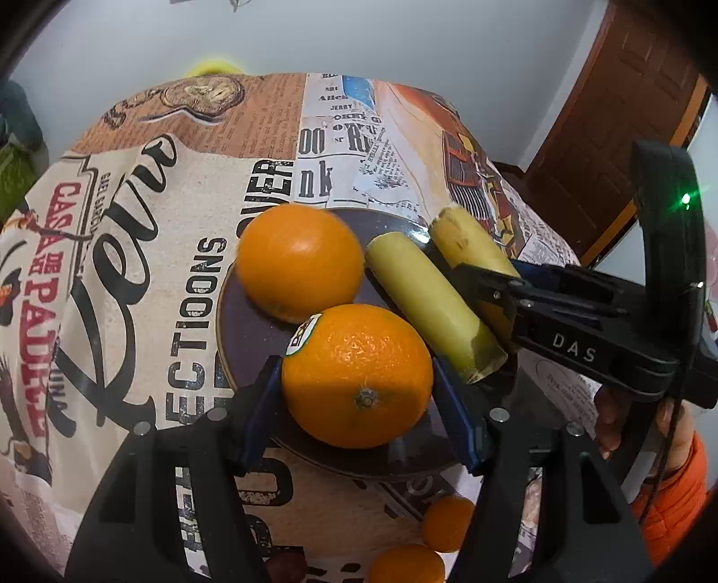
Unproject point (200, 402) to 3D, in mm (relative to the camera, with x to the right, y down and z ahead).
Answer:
(-86, 61, 122)

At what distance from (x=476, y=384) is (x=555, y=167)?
2124 mm

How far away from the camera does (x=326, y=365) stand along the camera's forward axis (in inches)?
3.55

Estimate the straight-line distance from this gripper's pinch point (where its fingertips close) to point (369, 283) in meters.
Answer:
0.069

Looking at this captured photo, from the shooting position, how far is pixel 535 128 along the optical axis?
4.916ft

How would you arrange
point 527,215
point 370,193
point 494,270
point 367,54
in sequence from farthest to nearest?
point 367,54 > point 527,215 > point 370,193 > point 494,270

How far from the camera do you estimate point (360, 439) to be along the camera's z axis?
8.9 centimetres

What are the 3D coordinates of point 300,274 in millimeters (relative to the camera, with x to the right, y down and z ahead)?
(-26, -6, 121)

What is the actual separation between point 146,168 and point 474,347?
29.2cm

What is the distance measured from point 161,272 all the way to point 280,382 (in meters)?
0.135

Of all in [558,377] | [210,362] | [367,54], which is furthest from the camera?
[367,54]

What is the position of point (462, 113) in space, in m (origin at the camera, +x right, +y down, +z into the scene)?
(0.597, -1.018, 1.286)

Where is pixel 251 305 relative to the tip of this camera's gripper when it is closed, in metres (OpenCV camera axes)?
(-0.060, -0.026, 0.015)

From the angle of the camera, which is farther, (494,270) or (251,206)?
(251,206)

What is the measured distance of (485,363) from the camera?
0.138 metres

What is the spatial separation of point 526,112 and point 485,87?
482 millimetres

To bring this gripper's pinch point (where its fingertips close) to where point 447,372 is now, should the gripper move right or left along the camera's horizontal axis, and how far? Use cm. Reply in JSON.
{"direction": "right", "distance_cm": 3.3}

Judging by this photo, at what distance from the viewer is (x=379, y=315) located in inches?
4.24

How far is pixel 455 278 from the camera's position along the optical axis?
0.549ft

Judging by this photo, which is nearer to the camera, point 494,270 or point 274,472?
point 274,472

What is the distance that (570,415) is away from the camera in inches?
6.43

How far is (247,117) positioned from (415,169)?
22.5 cm

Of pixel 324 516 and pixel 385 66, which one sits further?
pixel 385 66

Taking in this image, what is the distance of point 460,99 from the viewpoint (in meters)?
1.190

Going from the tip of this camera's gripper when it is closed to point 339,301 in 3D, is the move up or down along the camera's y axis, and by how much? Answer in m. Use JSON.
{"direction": "up", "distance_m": 0.029}

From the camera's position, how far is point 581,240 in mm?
1422

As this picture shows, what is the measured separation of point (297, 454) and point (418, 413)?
5.4 centimetres
